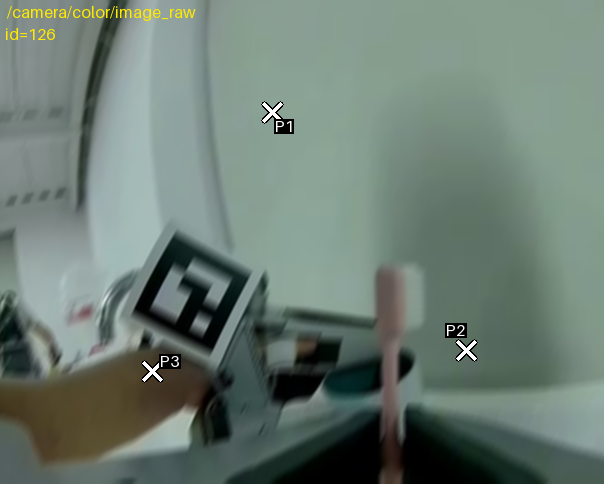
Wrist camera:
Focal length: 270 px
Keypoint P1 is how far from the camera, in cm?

56.9 cm

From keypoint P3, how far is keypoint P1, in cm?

52.6 cm

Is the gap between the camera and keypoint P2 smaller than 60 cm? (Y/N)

Y

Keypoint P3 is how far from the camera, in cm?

18.5 cm

